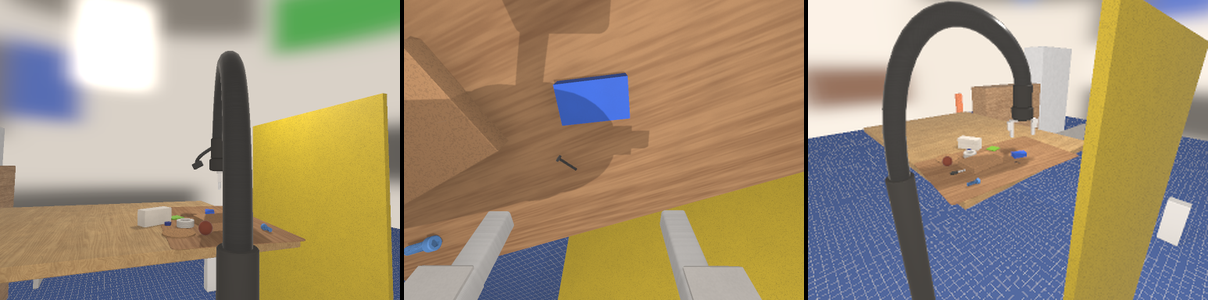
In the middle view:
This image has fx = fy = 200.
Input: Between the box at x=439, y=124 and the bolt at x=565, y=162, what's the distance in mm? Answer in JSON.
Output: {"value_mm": 110}
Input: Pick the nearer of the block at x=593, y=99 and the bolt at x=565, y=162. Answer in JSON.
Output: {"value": "block"}
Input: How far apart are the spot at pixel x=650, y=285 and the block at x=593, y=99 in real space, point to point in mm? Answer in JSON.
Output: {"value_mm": 487}
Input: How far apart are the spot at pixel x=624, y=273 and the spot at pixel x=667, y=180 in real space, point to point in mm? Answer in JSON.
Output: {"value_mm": 416}
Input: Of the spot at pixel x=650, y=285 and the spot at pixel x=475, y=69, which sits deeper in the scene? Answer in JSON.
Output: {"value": "spot at pixel x=650, y=285"}
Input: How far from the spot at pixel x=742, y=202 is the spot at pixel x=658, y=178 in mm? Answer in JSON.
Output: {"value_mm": 442}
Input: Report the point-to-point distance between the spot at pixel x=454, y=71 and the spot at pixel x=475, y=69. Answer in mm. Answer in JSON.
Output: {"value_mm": 18}
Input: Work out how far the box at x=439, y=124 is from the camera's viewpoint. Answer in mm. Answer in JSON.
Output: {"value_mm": 168}
